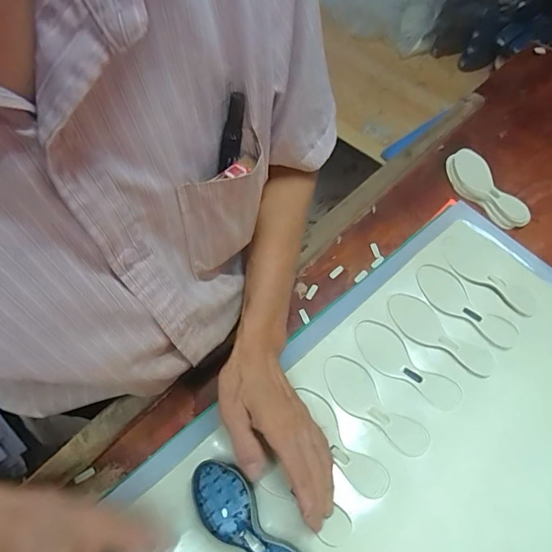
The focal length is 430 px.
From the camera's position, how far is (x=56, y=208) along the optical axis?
233mm

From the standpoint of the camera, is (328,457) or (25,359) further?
(328,457)

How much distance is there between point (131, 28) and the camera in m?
0.19

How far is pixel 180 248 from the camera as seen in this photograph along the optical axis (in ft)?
1.10

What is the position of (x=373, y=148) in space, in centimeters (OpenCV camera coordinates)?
(22.4, -28.5, 98.7)

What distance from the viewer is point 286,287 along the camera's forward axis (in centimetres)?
42.9

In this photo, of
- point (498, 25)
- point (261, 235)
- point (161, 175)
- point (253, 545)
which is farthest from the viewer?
point (498, 25)

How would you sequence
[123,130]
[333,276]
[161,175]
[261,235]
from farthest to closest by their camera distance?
[333,276]
[261,235]
[161,175]
[123,130]

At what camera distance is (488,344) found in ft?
1.50

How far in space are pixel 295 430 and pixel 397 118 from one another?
0.92 m

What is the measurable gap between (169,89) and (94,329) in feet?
0.51

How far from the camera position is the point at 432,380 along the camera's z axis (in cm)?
44.2

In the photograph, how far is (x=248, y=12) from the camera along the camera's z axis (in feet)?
0.89

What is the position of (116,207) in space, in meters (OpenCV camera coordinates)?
(-0.092, -0.038, 0.256)

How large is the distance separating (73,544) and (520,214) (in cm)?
63.1

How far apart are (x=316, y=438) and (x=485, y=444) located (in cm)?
18.0

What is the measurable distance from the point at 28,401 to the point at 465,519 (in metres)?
0.42

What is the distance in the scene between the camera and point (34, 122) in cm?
20.3

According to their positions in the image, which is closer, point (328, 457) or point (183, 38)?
point (183, 38)

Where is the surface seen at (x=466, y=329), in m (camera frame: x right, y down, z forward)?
(0.215, 0.062, 0.466)

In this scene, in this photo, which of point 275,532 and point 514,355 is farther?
point 514,355

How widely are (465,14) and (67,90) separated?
1.11m

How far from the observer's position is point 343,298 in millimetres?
520
